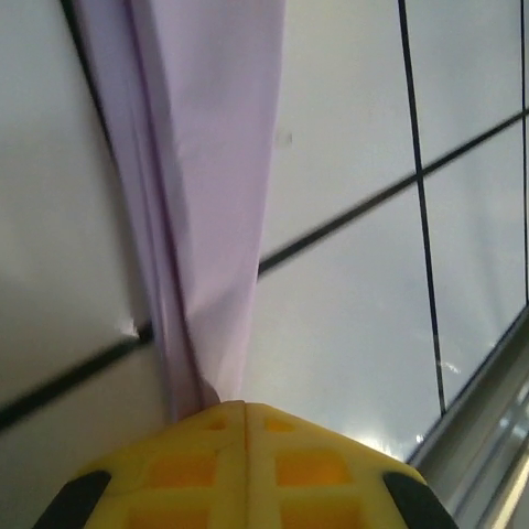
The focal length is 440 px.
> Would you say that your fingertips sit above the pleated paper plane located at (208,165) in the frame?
No.
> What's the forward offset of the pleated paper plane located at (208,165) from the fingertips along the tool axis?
It's 16 mm.
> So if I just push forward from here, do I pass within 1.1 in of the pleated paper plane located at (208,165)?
no
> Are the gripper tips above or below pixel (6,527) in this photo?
In the photo, the gripper tips are above pixel (6,527).
